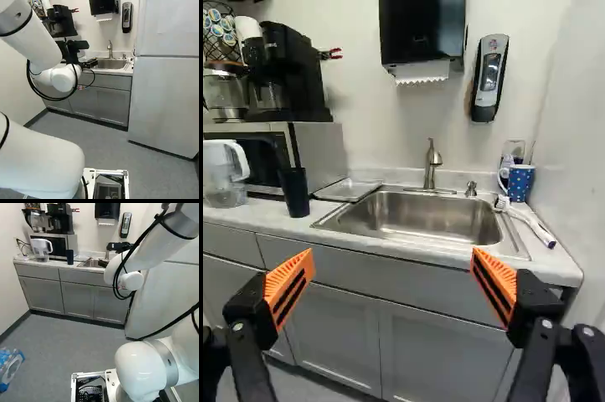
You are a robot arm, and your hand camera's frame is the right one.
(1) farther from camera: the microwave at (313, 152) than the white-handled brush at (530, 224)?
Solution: Yes
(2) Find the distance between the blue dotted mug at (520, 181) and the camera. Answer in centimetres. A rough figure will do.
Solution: 82cm
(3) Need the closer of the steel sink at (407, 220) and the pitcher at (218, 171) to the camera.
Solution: The pitcher
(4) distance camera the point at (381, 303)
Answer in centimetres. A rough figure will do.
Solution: 61cm
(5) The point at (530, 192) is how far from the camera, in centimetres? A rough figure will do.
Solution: 83cm
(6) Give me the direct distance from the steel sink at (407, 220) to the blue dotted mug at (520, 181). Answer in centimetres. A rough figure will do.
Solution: 50cm
